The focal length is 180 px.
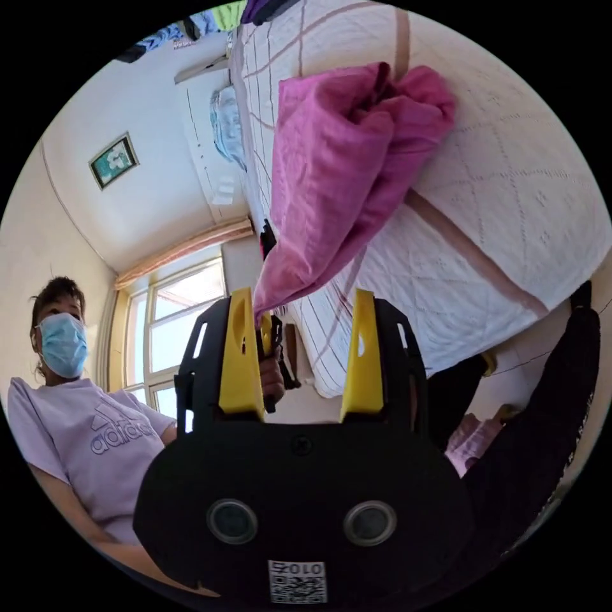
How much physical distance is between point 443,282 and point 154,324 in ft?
8.898

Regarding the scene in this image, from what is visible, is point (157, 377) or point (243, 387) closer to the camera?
point (243, 387)

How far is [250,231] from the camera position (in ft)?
7.313

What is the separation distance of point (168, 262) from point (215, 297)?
88.3 centimetres

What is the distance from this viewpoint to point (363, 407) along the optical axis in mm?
60

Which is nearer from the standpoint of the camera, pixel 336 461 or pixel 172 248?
pixel 336 461

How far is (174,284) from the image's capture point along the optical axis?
2.257m

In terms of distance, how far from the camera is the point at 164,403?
4.705 ft

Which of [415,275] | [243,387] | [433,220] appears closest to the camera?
[243,387]

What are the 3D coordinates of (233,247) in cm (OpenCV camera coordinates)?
(-98.8, -89.1, 220.3)

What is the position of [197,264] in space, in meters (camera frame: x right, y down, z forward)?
(-1.653, -0.731, 2.366)

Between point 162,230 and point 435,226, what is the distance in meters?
2.867

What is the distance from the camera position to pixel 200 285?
7.327ft

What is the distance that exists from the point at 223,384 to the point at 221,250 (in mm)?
2569

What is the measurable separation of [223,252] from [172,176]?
1198mm

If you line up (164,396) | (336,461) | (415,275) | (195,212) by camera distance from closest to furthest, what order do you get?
(336,461) → (415,275) → (164,396) → (195,212)

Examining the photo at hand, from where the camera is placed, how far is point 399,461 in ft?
0.128

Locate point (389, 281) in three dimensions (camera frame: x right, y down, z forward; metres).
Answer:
(0.112, -0.042, 0.221)

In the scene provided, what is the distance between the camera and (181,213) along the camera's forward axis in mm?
1784

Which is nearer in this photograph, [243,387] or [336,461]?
[336,461]

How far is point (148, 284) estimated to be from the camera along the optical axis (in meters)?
2.129

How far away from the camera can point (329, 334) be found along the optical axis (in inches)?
22.42

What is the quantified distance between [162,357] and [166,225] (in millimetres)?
1708
